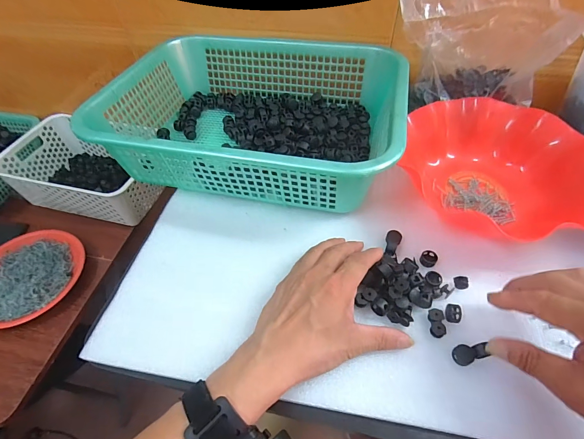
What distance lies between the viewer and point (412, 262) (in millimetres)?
340

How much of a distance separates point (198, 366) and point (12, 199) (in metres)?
0.741

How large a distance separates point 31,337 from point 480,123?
763 millimetres

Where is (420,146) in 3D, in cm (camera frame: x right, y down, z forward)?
(17.3, -9.8, 44.3)

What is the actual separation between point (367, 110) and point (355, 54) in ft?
0.281

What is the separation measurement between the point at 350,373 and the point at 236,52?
51.0 centimetres

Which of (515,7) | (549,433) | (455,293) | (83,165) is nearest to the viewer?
(549,433)

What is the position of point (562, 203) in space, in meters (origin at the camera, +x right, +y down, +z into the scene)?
(0.310, -0.019, 0.377)

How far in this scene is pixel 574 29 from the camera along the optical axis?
347 millimetres

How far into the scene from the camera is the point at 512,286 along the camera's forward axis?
0.938ft

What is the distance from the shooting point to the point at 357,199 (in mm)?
393

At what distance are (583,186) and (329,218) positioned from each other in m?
0.287

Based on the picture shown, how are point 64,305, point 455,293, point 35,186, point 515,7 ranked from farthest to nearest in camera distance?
point 35,186
point 64,305
point 515,7
point 455,293

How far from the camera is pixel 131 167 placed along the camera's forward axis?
1.374 feet

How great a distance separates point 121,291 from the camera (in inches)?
13.66

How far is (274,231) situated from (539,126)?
364 millimetres

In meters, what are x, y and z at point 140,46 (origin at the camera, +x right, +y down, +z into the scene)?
(-0.274, -0.313, 0.595)

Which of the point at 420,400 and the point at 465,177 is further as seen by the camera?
the point at 465,177

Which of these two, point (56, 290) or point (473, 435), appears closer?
point (473, 435)

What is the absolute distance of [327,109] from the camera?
0.536m

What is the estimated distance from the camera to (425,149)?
0.452m

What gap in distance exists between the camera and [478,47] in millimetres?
470

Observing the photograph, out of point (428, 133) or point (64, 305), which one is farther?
point (64, 305)
